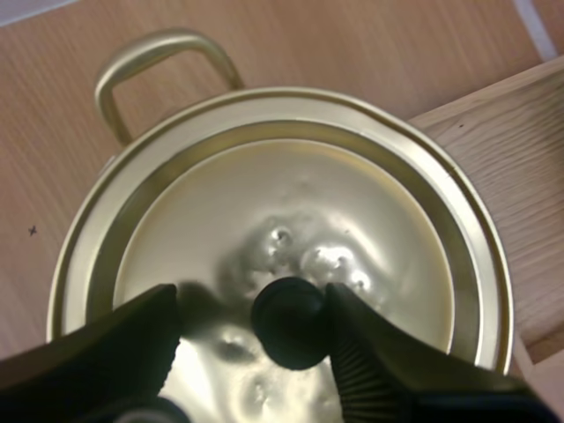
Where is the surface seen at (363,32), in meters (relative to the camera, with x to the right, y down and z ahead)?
(0.049, -0.116, 0.220)

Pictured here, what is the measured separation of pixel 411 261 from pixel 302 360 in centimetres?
5.7

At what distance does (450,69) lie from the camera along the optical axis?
0.736 feet

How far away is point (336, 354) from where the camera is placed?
11.0cm

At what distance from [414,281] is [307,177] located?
5.9 centimetres

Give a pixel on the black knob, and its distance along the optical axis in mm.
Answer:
(291, 322), 119 mm

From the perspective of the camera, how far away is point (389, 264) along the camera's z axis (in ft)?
0.448

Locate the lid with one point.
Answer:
(352, 203)

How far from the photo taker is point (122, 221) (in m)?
0.127

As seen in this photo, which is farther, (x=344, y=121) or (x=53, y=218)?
(x=53, y=218)

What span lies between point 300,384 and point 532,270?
0.559 feet

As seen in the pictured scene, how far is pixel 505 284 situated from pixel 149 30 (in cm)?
23.0

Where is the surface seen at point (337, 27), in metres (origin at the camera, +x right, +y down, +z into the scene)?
(0.032, -0.118, 0.219)

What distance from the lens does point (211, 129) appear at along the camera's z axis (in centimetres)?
12.9

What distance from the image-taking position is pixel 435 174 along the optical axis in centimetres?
13.2

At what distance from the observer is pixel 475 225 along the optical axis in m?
0.132

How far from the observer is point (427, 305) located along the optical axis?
136mm

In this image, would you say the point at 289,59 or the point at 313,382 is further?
the point at 289,59
